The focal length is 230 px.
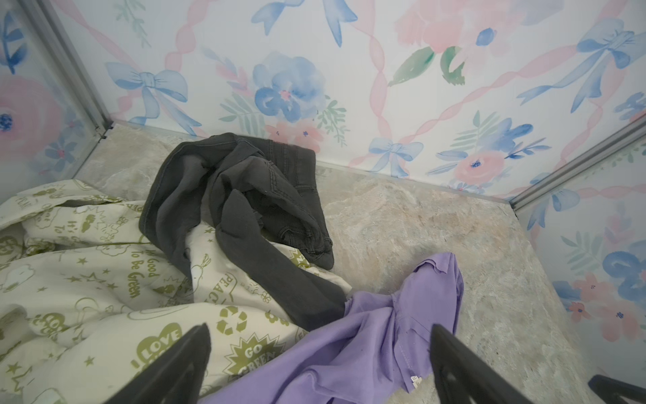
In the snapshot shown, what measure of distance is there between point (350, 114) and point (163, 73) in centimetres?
38.8

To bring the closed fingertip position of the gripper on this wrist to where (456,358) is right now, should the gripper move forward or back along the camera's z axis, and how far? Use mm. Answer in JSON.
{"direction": "back", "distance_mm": 20}

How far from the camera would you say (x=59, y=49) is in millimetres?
383

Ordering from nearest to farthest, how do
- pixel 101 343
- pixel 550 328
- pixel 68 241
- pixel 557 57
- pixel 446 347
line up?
pixel 446 347
pixel 101 343
pixel 68 241
pixel 557 57
pixel 550 328

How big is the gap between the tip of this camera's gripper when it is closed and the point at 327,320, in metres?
0.25

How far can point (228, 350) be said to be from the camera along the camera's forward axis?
233 millimetres

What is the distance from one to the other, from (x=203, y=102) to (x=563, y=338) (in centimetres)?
95.2

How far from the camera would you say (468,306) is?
1.626 ft

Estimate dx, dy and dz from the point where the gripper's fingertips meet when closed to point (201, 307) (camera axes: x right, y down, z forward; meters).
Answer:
(-0.116, 0.043, 0.131)

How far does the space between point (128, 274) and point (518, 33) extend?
2.367 ft

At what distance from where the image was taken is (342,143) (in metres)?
0.58

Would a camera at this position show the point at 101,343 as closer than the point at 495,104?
Yes

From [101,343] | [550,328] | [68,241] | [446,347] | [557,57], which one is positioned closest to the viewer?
[446,347]

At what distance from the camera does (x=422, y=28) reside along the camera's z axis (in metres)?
0.39

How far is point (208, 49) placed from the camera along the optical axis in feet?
1.34

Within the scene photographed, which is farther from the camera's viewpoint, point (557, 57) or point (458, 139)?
point (458, 139)

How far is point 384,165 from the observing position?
2.110 ft

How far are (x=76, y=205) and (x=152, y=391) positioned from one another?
40.4cm

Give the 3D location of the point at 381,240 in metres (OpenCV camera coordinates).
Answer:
(0.146, 0.074, 0.522)

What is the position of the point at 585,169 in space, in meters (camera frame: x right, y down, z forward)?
(0.723, -0.096, 0.610)

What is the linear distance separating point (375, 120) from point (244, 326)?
472 mm

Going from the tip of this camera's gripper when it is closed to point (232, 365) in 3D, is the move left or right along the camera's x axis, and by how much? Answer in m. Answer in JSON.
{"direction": "left", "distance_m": 0.086}

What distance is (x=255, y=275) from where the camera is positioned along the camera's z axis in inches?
11.93

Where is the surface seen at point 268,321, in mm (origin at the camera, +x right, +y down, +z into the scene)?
(-57, 123, 260)

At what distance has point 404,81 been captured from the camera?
1.511 feet

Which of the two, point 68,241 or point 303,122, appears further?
point 303,122

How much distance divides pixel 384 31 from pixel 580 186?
2.291 feet
